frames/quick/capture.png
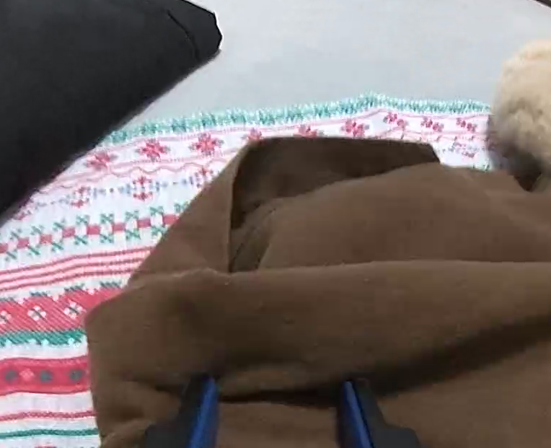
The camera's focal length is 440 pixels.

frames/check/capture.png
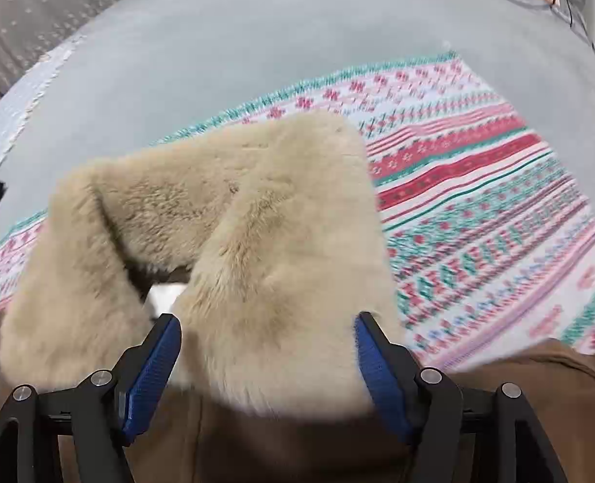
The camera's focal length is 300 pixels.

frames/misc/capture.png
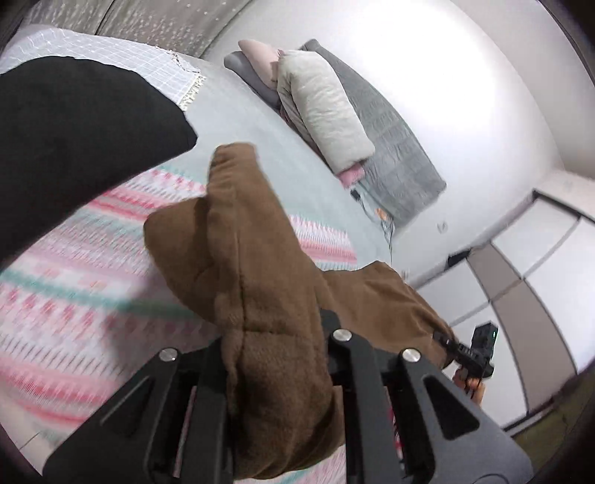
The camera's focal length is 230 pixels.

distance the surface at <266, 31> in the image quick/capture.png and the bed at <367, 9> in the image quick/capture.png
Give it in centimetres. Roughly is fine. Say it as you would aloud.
Nineteen centimetres.
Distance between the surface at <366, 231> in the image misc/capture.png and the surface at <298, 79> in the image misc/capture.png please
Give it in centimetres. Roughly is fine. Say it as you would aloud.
One hundred centimetres.
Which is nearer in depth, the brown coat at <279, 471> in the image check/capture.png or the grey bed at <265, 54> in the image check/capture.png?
The brown coat.
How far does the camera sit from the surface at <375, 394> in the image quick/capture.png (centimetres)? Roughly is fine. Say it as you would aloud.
Ten centimetres.
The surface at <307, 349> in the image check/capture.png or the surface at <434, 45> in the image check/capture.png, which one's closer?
The surface at <307, 349> in the image check/capture.png.
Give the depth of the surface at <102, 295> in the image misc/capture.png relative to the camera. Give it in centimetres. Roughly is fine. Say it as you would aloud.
Nineteen centimetres.
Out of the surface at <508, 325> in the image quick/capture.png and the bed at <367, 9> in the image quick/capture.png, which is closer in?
The surface at <508, 325> in the image quick/capture.png.
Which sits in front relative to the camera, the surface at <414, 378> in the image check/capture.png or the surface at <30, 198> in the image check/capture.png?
The surface at <414, 378> in the image check/capture.png.
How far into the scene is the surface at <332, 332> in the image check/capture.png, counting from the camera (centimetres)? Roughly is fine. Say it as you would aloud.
Eleven centimetres.
